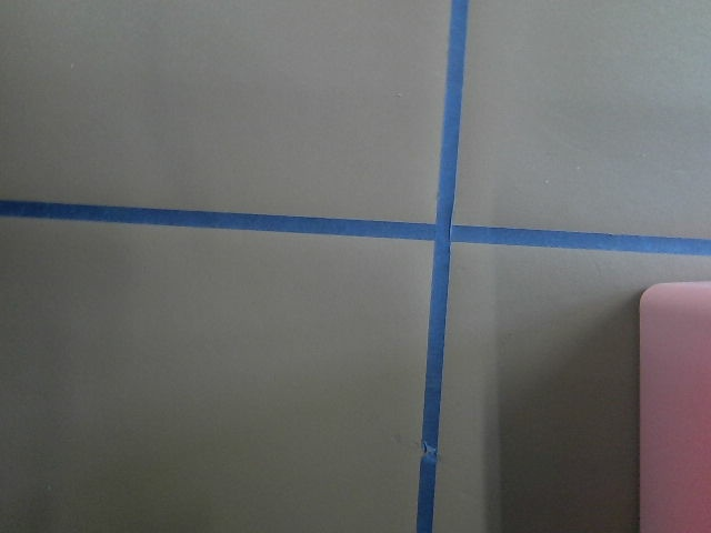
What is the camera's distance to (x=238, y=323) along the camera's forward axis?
31.2 centimetres

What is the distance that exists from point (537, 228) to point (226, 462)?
0.771 ft

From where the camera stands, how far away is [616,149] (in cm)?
30.0

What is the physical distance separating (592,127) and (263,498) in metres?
0.296

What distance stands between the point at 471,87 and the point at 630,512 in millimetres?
273

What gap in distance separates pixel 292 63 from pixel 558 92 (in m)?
0.155

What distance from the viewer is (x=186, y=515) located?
31.9cm

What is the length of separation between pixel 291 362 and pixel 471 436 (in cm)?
11.8

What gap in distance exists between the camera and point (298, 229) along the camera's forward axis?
30.8 centimetres

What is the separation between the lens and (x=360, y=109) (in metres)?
0.302

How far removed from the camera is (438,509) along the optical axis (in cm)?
31.6

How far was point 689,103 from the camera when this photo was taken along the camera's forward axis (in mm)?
297

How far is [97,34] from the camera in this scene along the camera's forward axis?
0.304 meters

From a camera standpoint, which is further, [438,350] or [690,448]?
[438,350]

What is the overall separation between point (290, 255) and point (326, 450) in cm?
12.0

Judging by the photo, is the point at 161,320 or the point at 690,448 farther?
the point at 161,320

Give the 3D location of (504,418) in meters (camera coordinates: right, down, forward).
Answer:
(0.090, 0.090, 0.311)

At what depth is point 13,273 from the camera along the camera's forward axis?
31.4 centimetres

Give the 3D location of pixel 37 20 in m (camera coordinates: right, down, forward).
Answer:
(-0.189, -0.148, 0.304)

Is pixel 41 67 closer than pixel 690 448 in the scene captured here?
No

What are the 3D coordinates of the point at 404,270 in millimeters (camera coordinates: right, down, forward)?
(29, 0, 308)
